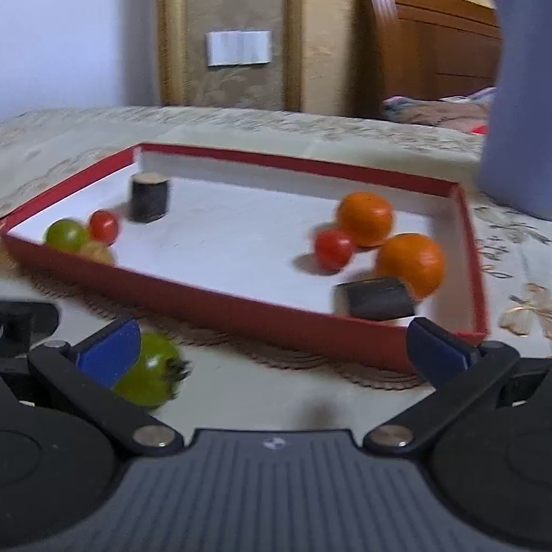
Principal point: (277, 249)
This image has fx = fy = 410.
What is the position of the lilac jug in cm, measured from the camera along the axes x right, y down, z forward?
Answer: (26.6, -7.1, 31.6)
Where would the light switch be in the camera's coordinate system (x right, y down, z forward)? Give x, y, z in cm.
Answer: (-12.2, -44.6, 97.6)
